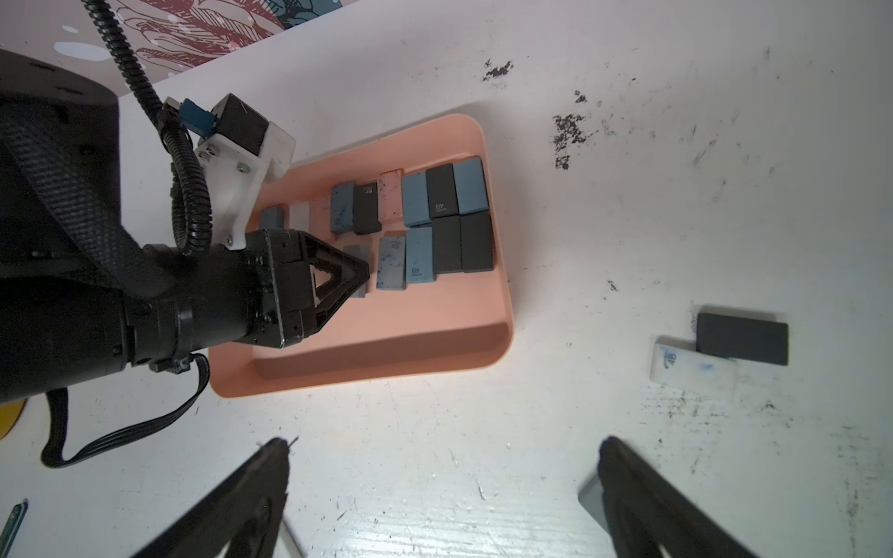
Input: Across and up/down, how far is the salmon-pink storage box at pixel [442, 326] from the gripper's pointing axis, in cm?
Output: 0.3 cm to the left and 6.5 cm down.
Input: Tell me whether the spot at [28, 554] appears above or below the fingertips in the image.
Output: Below.
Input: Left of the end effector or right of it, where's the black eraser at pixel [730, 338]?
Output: Right.
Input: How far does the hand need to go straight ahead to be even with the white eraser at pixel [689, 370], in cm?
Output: 9.6 cm.
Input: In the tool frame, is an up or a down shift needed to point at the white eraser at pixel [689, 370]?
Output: Down.
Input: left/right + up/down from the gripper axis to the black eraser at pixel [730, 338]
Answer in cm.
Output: 18.4 cm to the right and 3.6 cm down.
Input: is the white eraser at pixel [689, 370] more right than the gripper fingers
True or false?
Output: True.
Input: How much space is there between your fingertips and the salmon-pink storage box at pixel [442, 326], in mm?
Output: 170 mm.
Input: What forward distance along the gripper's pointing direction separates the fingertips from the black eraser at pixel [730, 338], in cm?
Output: 10.3 cm.
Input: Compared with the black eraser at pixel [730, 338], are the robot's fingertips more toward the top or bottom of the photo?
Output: Bottom.
